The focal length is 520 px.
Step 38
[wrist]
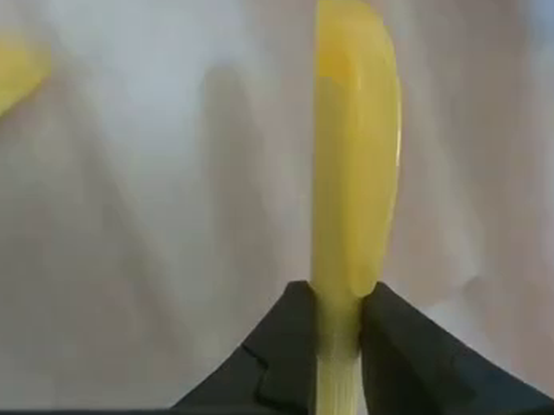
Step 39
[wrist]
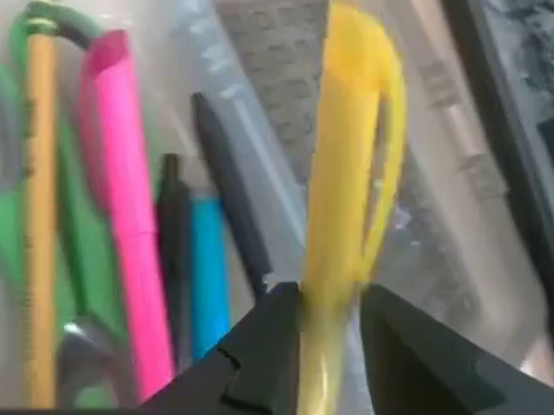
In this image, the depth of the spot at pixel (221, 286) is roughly 165 millimetres.
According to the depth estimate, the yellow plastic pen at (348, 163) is 93 millimetres from the camera.
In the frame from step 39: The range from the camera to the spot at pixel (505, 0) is 2803 millimetres.
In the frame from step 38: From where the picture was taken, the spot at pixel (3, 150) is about 101 millimetres away.
